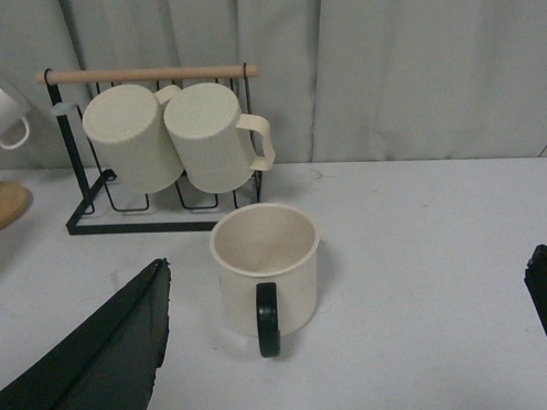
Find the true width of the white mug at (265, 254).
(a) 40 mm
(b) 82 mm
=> b
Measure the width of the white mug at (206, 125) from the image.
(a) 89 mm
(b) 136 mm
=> a
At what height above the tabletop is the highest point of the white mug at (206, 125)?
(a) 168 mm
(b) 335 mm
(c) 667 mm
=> a
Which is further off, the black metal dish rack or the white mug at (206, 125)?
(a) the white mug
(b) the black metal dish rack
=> b
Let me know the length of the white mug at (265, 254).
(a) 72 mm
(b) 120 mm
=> b
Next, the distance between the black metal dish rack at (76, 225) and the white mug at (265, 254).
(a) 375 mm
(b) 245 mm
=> b
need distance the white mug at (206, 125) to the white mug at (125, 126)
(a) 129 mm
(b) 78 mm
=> b
